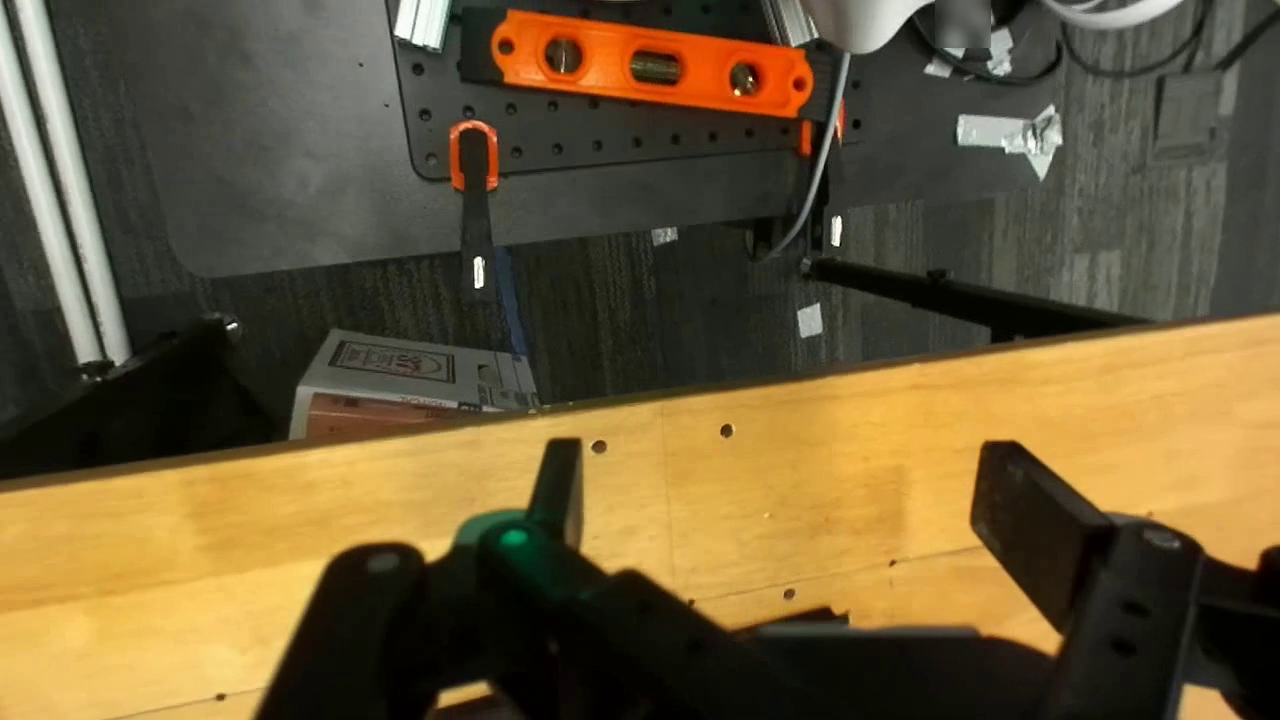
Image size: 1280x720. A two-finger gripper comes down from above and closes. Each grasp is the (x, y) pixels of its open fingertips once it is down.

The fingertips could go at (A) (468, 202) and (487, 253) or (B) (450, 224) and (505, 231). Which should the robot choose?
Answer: B

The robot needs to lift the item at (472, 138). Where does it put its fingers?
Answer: [[446, 204], [506, 206]]

